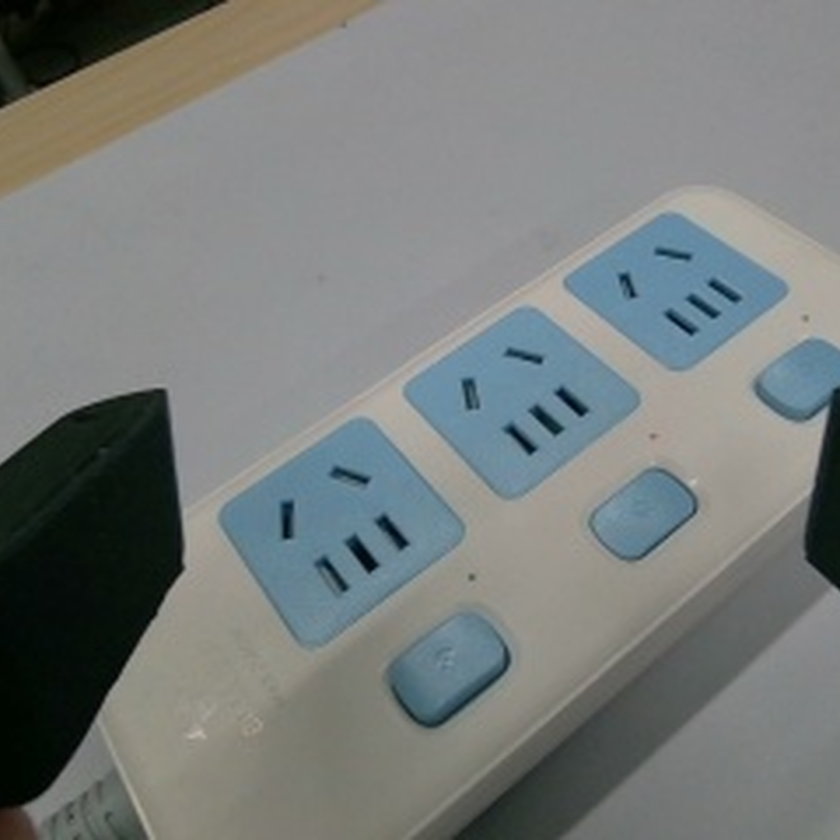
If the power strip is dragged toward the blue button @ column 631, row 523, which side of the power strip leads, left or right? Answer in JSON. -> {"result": "right"}
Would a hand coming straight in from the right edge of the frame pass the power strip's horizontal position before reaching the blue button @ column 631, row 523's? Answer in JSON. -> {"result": "no"}
